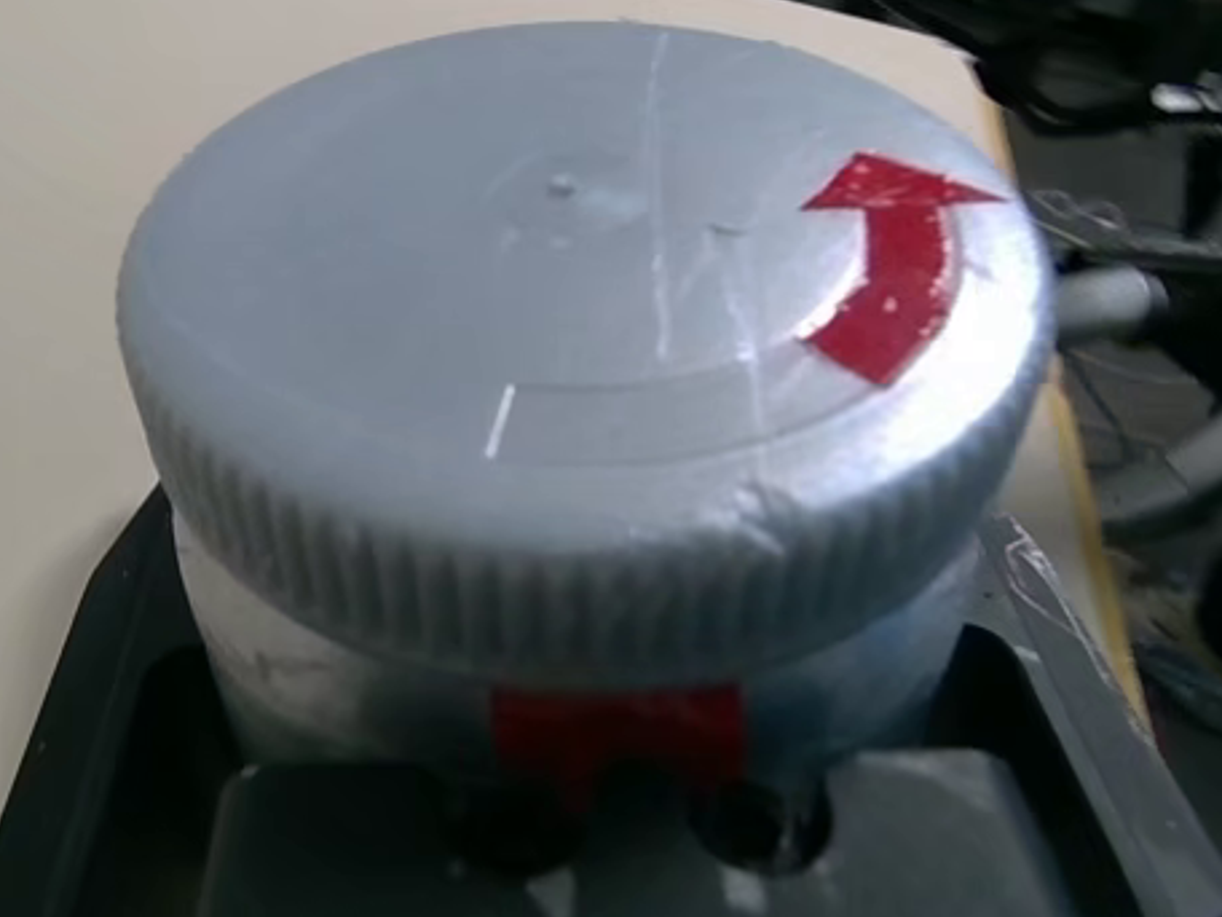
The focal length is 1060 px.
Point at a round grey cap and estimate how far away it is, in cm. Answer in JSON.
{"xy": [569, 352], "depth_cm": 6.3}
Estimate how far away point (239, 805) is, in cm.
6.2
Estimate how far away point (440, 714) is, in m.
0.063
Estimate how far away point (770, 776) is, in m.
0.066
